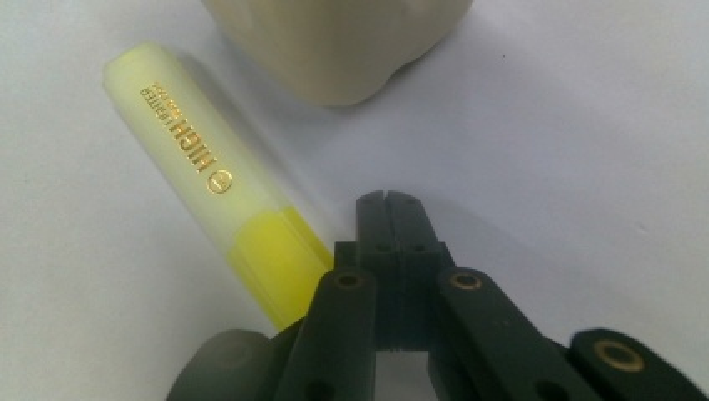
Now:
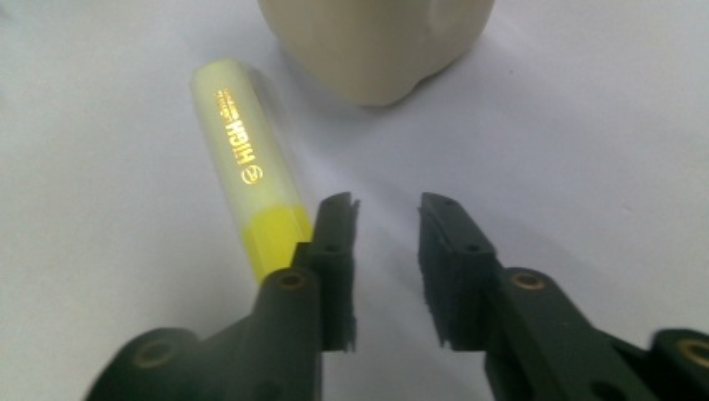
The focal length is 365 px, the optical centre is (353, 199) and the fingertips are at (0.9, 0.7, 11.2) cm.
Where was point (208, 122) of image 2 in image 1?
[140, 125]
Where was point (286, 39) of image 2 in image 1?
[224, 21]
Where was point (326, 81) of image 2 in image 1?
[279, 73]
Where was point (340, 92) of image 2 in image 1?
[297, 88]
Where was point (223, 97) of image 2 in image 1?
[154, 93]
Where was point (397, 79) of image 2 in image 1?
[366, 73]
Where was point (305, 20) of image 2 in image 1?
[239, 0]
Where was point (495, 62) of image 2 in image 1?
[485, 45]
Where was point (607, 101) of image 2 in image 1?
[615, 91]
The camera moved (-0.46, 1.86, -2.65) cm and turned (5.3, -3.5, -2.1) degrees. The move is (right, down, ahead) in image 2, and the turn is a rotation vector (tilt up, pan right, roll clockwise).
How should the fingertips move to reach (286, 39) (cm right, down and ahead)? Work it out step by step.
In image 1: (224, 21)
Lens distortion: small
With the camera's turn undone = (224, 21) rotated by (-5.3, 3.5, 2.1) degrees = (259, 60)
Shift in x = 259 - 286 = -27 px
Pixels from centre = 259 - 353 = -94 px
Depth = (focal length * move right - pixels from centre * move ahead) / shift = (365 * (-0.46) - (-94) * (-2.65)) / (-27) = (-167.9 - 249.1) / (-27) = -417 / (-27) = 15.4 cm
Right of the camera = (x - centre x) * depth / focal length = (286 - 353) * 15.4 / 365 = -2.8 cm
Down from the camera = (y - centre y) * depth / focal length = (39 - 199) * 15.4 / 365 = -6.8 cm
From the fingertips = (right, down, depth) - fingertips = (-2.8, -6.8, 15.4) - (0.9, 0.7, 11.2) = (-3.7, -7.5, 4.2) cm
Between the fingers? no
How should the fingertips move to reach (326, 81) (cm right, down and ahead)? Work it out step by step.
In image 1: (279, 73)
Lens distortion: small
With the camera's turn undone = (279, 73) rotated by (-5.3, 3.5, 2.1) degrees = (308, 109)
Shift in y = 109 - 81 = 28 px
Pixels from centre = 109 - 199 = -90 px
Depth = (focal length * move down - pixels from centre * move ahead) / shift = (365 * 1.86 - (-90) * (-2.65)) / 28 = (678.9 - 238.5) / 28 = 440.4 / 28 = 15.7 cm
Right of the camera = (x - centre x) * depth / focal length = (326 - 353) * 15.7 / 365 = -1.2 cm
Down from the camera = (y - centre y) * depth / focal length = (81 - 199) * 15.7 / 365 = -5.1 cm
From the fingertips = (right, down, depth) - fingertips = (-1.2, -5.1, 15.7) - (0.9, 0.7, 11.2) = (-2.1, -5.8, 4.5) cm
Between the fingers? no
